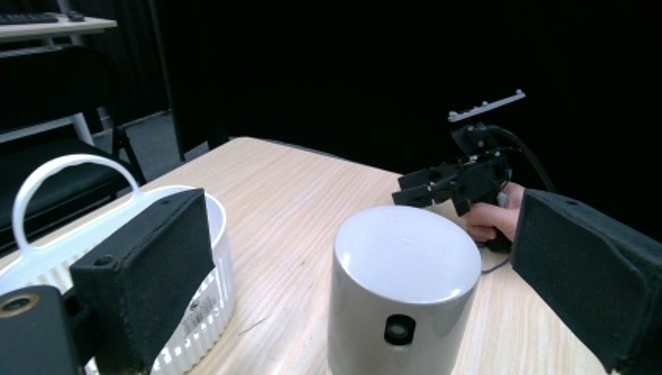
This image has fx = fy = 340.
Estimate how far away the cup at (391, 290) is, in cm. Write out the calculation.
Physical size ~ 5.1 cm
Edge pixels: (332, 288), (473, 295)
Size in pixels = sqrt((473 - 332)**2 + (295 - 288)**2) = 141 px
Distance from the camera = focal length * physical size / size in pixels = 340 * 5.1 / 141 = 12.3 cm
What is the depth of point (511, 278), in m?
0.363
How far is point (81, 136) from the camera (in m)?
1.768
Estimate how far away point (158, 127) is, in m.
2.388
